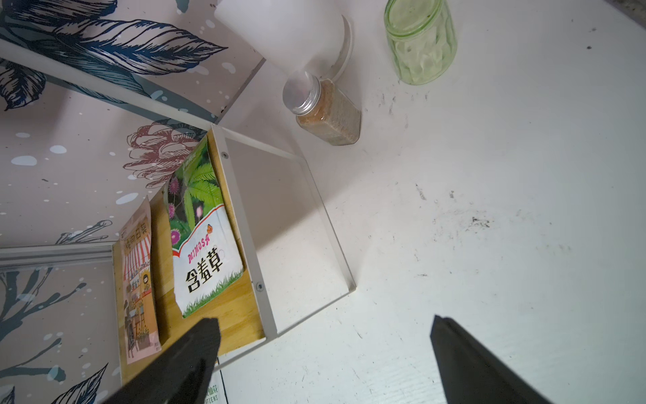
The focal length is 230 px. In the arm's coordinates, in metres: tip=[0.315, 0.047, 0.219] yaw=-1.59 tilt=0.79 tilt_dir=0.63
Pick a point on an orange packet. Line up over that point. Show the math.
Orange packet: pixel (138, 290)
Going straight down, the gripper lands at: (417, 268)
Gap right in the picture ≈ -0.311 m
Gap up in the picture ≈ -0.031 m
Picture right, in the arm's axes = (cos(yaw), sin(yaw)) = (cos(-1.59), sin(-1.59)) = (-0.019, -1.000)
Picture up, in the arm's axes = (-sin(yaw), cos(yaw)) = (1.000, -0.019)
Move = gap right × picture right + gap up × picture up = -0.311 × (-0.019, -1.000) + (-0.031) × (1.000, -0.019) = (-0.025, 0.312) m
Target = tip + move = (0.315, 0.047) + (-0.025, 0.312) = (0.290, 0.359) m
Length of the move = √((-0.025)² + 0.312²) = 0.313 m
Lined up to begin with (within 0.02 m)? 0.313 ≥ 0.02, so no
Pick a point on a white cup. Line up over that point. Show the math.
White cup: pixel (279, 31)
Going straight down, the gripper lands at: (417, 268)
Gap right in the picture ≈ -0.112 m
Gap up in the picture ≈ 0.249 m
Picture right, in the arm's axes = (cos(yaw), sin(yaw)) = (cos(-1.59), sin(-1.59)) = (-0.019, -1.000)
Picture up, in the arm's axes = (-sin(yaw), cos(yaw)) = (1.000, -0.019)
Move = gap right × picture right + gap up × picture up = -0.112 × (-0.019, -1.000) + 0.249 × (1.000, -0.019) = (0.251, 0.107) m
Target = tip + move = (0.315, 0.047) + (0.251, 0.107) = (0.566, 0.154) m
Length of the move = √(0.251² + 0.107²) = 0.273 m
Lined up to begin with (within 0.02 m)? 0.273 ≥ 0.02, so no
